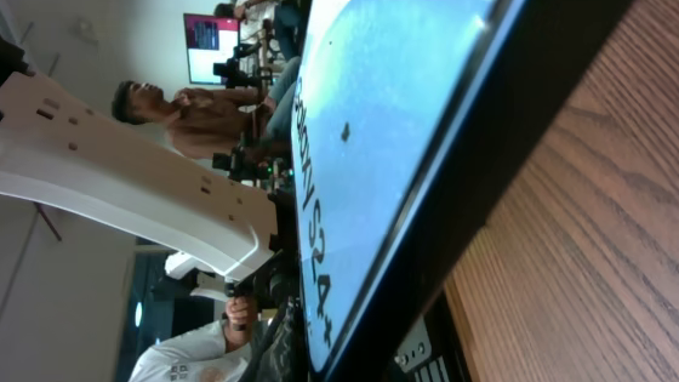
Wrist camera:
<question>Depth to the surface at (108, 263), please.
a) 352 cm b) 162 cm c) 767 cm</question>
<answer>a</answer>
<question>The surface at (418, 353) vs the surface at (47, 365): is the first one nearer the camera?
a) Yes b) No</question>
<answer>a</answer>
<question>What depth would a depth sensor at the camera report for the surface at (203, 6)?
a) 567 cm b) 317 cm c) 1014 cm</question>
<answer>b</answer>
